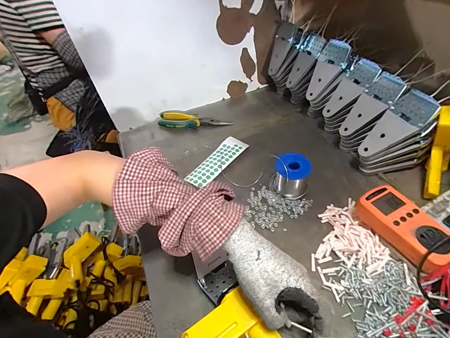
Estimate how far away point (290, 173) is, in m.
0.434
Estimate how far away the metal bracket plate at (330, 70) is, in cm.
58.1
